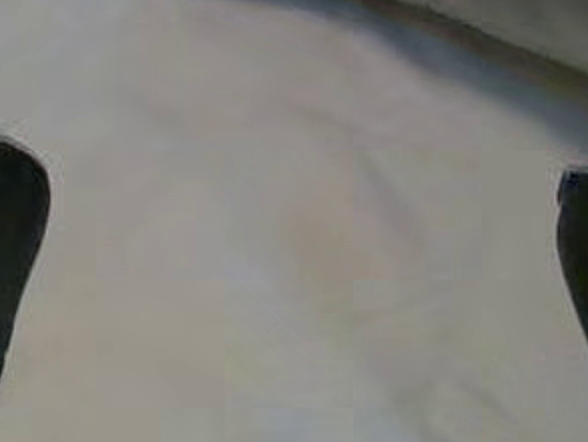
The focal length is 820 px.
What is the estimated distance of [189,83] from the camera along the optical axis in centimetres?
33.0

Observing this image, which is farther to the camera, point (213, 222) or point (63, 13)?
point (63, 13)

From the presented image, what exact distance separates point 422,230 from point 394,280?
0.065ft

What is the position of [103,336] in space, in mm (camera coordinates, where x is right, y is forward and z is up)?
(-63, 272, -38)

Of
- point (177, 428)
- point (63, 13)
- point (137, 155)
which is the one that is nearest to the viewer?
point (177, 428)

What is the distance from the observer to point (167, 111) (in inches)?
12.75

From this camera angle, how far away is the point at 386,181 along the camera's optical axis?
281 millimetres

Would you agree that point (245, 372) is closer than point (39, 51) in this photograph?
Yes

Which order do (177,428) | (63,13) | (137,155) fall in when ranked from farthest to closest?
1. (63,13)
2. (137,155)
3. (177,428)

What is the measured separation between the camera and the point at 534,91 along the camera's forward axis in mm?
285

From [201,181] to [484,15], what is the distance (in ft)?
0.377

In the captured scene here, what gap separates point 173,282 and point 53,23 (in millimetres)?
168

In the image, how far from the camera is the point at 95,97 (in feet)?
1.113

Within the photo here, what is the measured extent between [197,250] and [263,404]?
6.1 centimetres

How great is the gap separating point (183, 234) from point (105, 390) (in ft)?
0.195

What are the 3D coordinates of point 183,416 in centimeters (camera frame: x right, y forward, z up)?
(-3.3, 25.2, -5.8)

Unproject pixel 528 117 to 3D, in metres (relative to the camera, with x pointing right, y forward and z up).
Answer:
(0.079, 0.280, 0.035)

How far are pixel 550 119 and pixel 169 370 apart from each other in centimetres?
14.9

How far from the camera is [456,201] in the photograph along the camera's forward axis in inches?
10.65

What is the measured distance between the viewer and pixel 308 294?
265 mm

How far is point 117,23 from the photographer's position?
364 mm

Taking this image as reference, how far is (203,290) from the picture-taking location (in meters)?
0.274
